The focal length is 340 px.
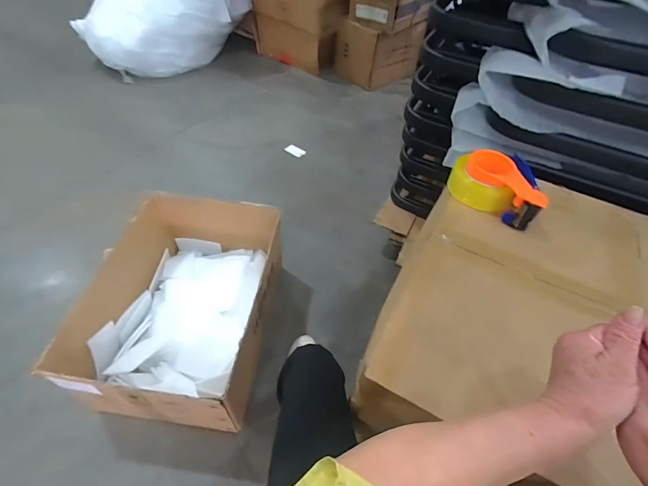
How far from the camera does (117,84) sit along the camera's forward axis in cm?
207.8

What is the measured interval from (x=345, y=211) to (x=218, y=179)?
843mm

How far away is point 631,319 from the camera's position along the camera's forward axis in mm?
266

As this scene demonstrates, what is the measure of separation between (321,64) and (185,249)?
164.9 centimetres

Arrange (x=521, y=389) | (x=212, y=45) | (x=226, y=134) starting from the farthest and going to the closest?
(x=212, y=45) → (x=226, y=134) → (x=521, y=389)

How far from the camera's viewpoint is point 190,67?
7.197 ft

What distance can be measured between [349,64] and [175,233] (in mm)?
1654

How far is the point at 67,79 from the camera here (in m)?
2.08

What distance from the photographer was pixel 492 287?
470 mm

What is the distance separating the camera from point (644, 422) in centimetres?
24.0

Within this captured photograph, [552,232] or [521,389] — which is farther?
[552,232]

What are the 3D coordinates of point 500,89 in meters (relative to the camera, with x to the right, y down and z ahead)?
(0.356, -0.309, 0.675)

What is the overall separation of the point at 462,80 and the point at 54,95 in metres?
2.34

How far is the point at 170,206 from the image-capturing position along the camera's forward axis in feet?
3.23

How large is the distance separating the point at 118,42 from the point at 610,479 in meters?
2.52

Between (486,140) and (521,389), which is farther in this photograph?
(486,140)

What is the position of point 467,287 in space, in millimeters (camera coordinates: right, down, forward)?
(201, 63, 469)

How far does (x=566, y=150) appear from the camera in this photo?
0.68 metres

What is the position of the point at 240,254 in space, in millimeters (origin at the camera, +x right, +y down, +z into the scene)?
(-271, 37, 1085)

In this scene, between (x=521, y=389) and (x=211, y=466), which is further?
(x=211, y=466)

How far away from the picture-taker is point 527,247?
1.791 feet

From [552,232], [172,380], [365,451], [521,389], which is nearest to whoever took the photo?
[365,451]

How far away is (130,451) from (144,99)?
1.96 m
